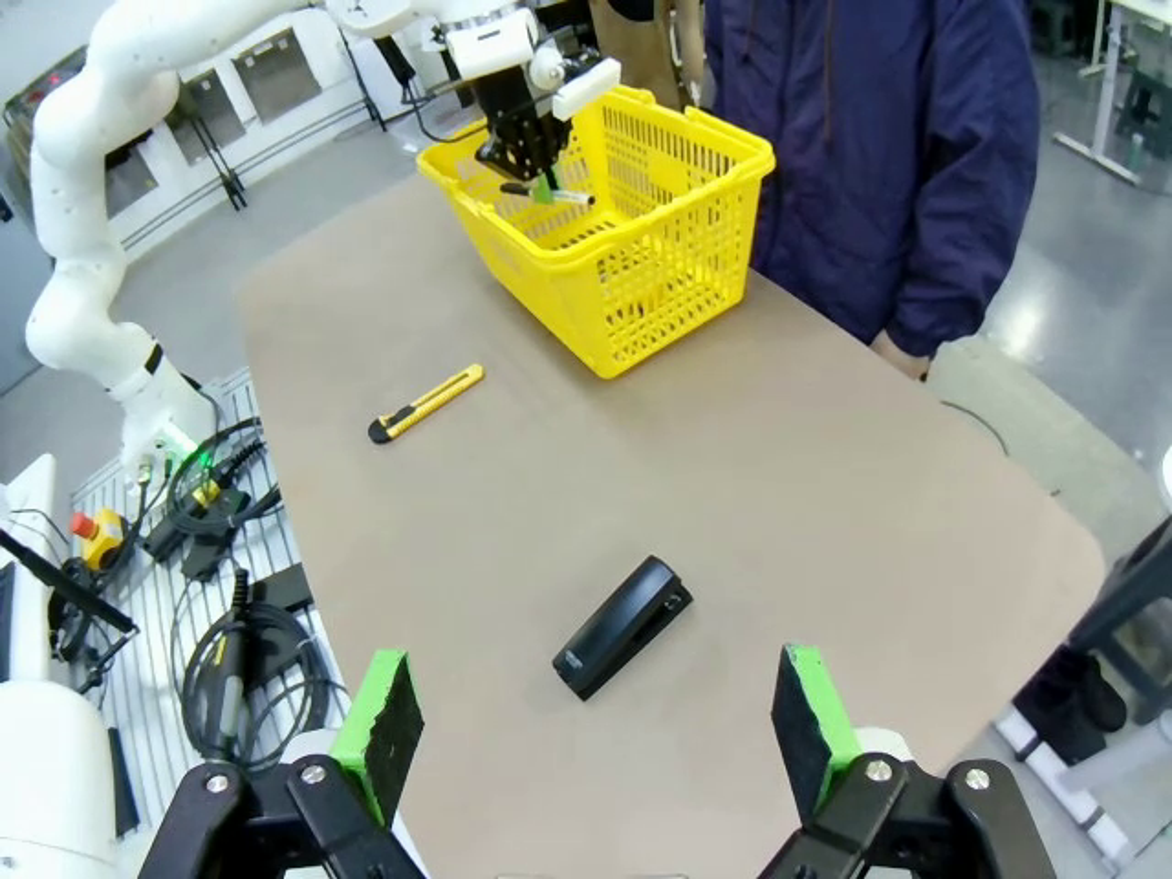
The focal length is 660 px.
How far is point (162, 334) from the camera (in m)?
2.803
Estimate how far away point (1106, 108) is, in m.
2.078
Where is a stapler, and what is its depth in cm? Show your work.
Position in the image: (625, 629)
Edges: (566, 682), (675, 573)
Apparent span = √((675 - 566)² + (682 - 573)²) = 154 px
True span ≈ 11.3 cm
Distance = focal length · true span / apparent span = 660 · 11.3 / 154 = 48.4 cm
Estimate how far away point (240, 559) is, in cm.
83.7
